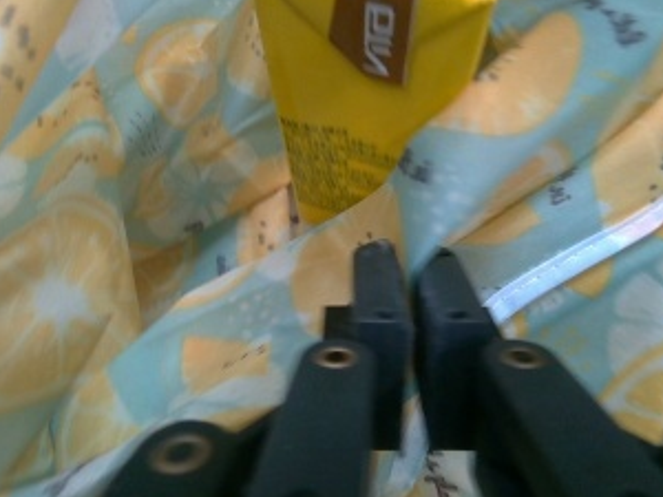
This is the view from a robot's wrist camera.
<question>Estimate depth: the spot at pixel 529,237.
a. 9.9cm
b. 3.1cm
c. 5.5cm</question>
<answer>a.</answer>
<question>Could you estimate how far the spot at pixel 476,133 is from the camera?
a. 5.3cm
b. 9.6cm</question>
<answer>b.</answer>
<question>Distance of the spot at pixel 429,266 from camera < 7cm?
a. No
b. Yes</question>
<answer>a.</answer>
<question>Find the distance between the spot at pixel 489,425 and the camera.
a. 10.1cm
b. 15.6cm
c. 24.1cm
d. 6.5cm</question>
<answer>d.</answer>
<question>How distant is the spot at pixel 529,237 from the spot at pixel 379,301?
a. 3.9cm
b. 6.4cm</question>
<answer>a.</answer>
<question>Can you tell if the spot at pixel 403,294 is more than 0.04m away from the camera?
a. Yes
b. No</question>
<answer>a.</answer>
